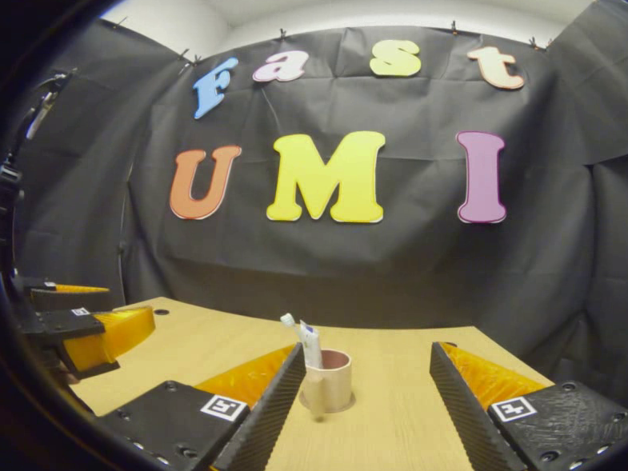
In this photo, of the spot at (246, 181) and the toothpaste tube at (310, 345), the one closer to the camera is the toothpaste tube at (310, 345).
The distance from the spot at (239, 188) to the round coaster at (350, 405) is 803 millimeters.
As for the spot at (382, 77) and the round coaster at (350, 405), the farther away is the spot at (382, 77).
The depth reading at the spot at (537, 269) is 538 millimeters.
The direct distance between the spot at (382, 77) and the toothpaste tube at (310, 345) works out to 976 millimeters.
